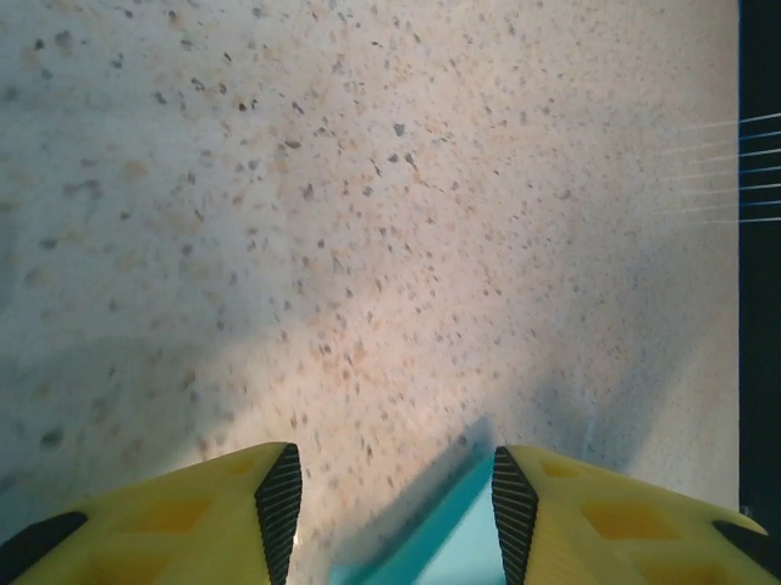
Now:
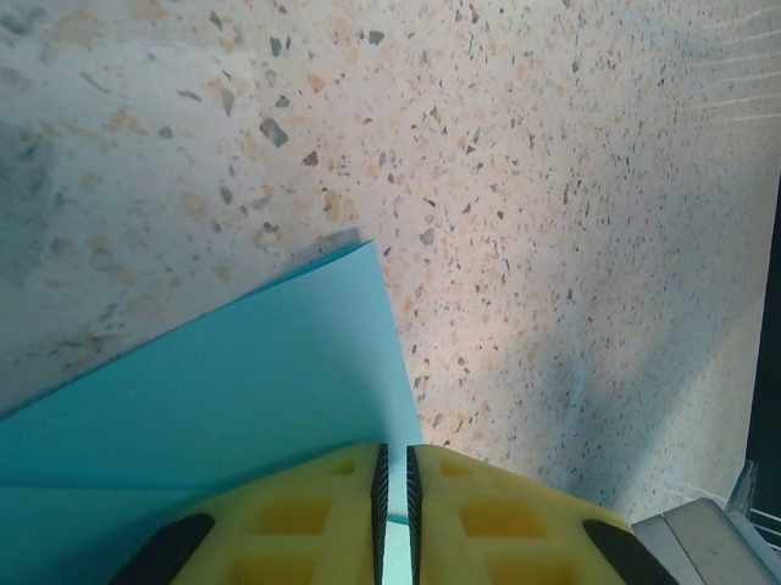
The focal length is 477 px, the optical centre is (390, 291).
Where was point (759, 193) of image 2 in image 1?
[721, 299]
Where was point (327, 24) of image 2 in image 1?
[479, 383]
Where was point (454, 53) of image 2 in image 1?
[526, 358]
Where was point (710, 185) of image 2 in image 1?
[678, 323]
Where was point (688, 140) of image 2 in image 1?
[658, 305]
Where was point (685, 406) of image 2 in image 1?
[676, 484]
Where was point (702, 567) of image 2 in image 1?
out of view
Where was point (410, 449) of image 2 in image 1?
on the gripper
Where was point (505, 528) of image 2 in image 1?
on the gripper
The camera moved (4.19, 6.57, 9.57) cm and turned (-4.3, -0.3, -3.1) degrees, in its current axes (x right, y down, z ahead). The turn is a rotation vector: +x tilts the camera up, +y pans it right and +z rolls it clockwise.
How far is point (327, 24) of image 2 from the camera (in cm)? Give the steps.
Same point in image 1: (479, 383)
Lens distortion: small
With the camera's turn undone = (479, 383) rotated by (4.3, 0.3, 3.1) degrees = (476, 351)
Parallax in y = 351 − 24 = 327 px
Pixels from centre = 351 − 291 = 60 px
Depth = (focal length × move down − pixels from centre × move ahead) / parallax = (477 × 6.57 − 60 × 9.57) / 327 = (3133.89 − 574.2) / 327 = 2559.69 / 327 = 7.8 cm
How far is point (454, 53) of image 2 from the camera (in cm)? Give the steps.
Same point in image 1: (526, 358)
Lens distortion: small
With the camera's turn undone = (526, 358) rotated by (4.3, 0.3, 3.1) degrees = (525, 329)
Parallax in y = 329 − 53 = 276 px
Pixels from centre = 329 − 291 = 38 px
Depth = (focal length × move down − pixels from centre × move ahead) / parallax = (477 × 6.57 − 38 × 9.57) / 276 = (3133.89 − 363.66) / 276 = 2770.23 / 276 = 10.0 cm
